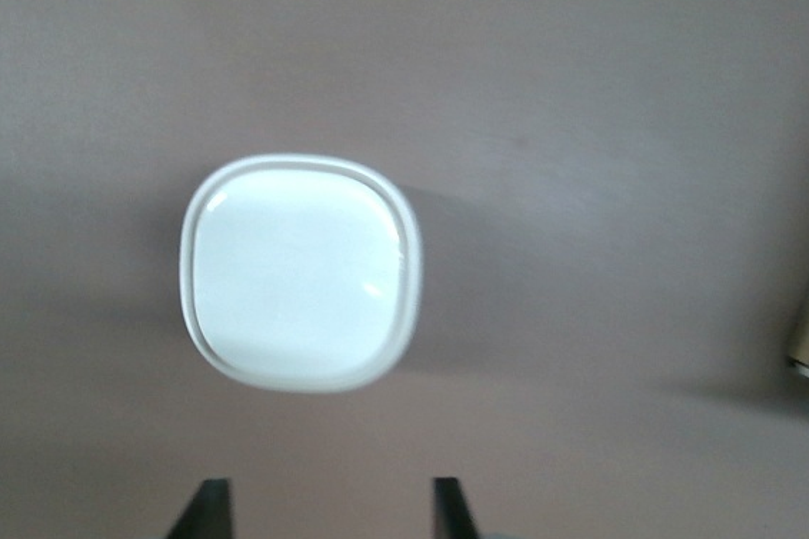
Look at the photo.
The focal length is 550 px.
the lid at (302,248) depth (from camera): 29.6 cm.
the lid at (302,248) left/right of gripper: Left.
Up/down to aim the jaws at the lid at (302,248) (camera frame): Up.
